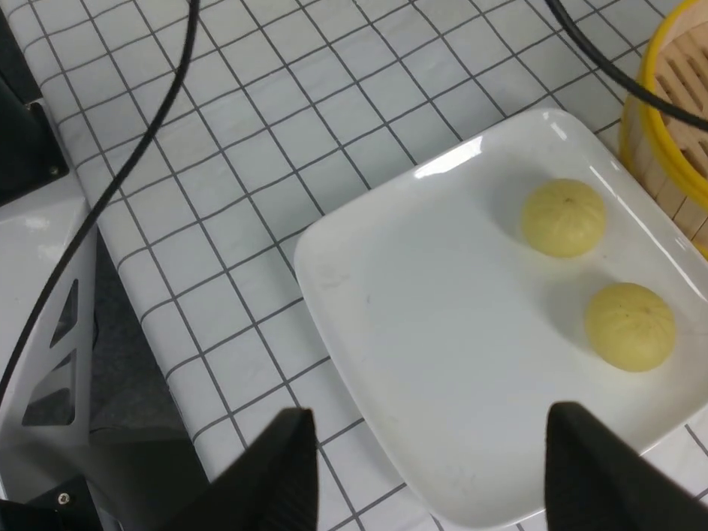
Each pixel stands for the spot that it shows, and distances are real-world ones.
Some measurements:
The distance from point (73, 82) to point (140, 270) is 19.9 centimeters.
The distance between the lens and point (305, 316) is 47.4 centimeters.
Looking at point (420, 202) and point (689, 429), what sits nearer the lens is point (689, 429).
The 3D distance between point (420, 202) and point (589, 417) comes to 39.5 centimeters.
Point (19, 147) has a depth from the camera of 52.6 centimeters.
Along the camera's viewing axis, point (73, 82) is 60.1 centimeters out.
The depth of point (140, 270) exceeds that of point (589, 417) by 40.4 centimeters.
